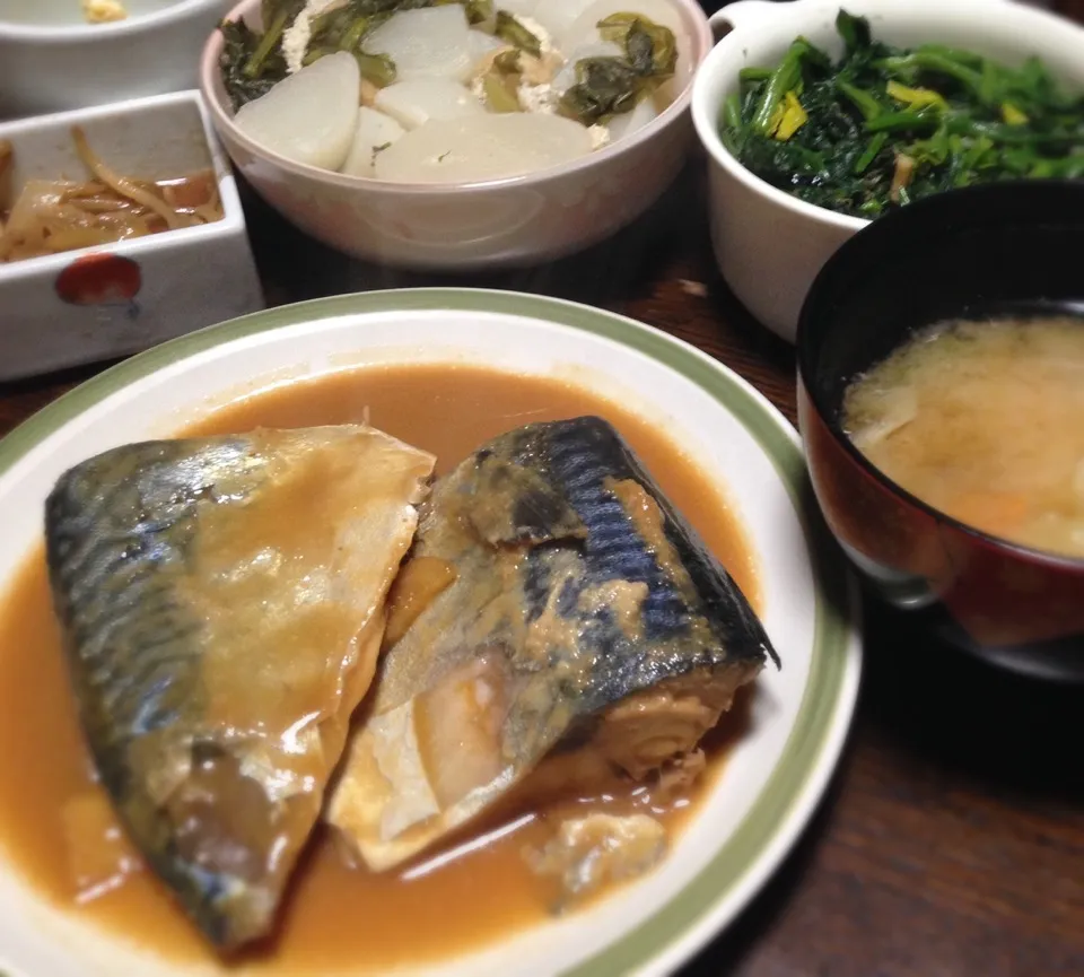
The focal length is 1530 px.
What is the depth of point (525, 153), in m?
0.40
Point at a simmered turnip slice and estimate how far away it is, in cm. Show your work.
Position in the image: (482, 147)
Edges: (376, 160), (588, 136)
Span in pixels = sqrt((588 - 376)**2 + (160 - 136)**2) = 213 px
True span ~ 5.6 cm
Depth = focal length * true span / span in pixels = 1530 * 5.6 / 213 = 40.2 cm
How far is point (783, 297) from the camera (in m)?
0.39
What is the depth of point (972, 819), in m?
0.32
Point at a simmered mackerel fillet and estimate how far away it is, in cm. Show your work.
Position in the image: (226, 638)
Edges: (190, 914), (262, 430)
Span in pixels = sqrt((262 - 190)**2 + (914 - 430)**2) = 489 px
True span ~ 10.4 cm
Depth = focal length * true span / span in pixels = 1530 * 10.4 / 489 = 32.5 cm
